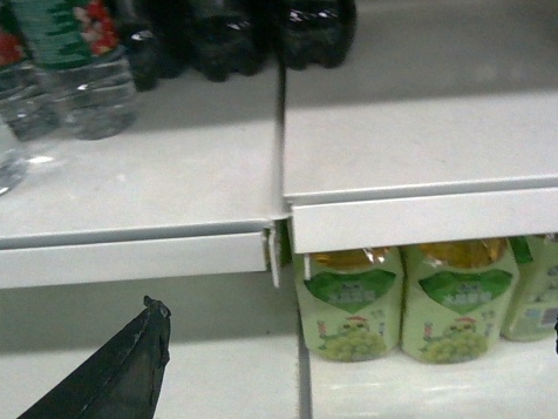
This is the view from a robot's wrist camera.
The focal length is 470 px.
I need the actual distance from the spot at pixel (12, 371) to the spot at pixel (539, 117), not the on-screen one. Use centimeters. 58.1 centimeters
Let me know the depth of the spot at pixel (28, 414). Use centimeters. 7.3 centimeters
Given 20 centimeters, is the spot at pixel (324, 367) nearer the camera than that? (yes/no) no
